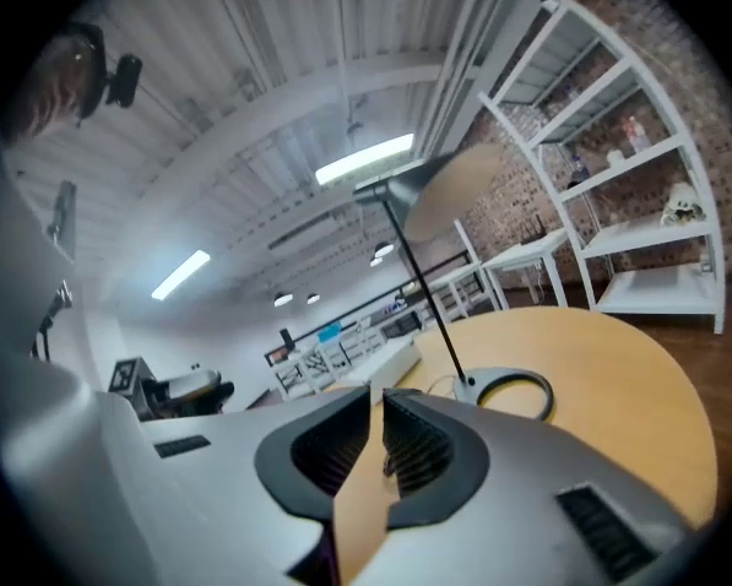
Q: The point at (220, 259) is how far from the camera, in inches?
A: 115.1
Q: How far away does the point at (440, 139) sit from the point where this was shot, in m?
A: 2.139
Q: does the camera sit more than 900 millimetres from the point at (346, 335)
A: Yes
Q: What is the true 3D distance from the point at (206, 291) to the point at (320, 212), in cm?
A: 333.9
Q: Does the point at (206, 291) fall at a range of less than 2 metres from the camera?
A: No
